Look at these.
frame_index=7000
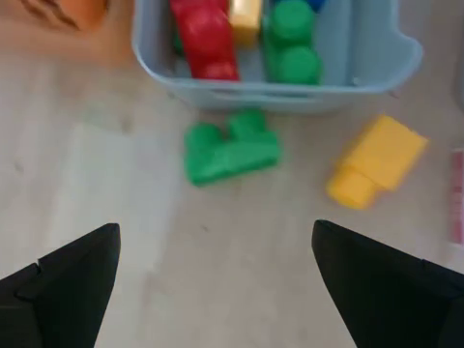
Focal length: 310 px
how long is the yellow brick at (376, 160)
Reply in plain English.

Looks like 5.9 cm.

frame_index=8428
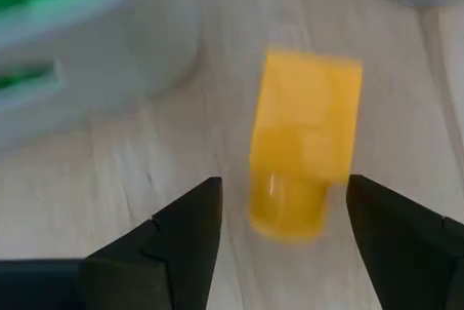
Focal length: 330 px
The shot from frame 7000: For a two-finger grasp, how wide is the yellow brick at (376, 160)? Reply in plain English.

roughly 3.5 cm

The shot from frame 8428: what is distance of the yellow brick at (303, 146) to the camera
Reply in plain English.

The yellow brick at (303, 146) sits about 9.6 cm away.

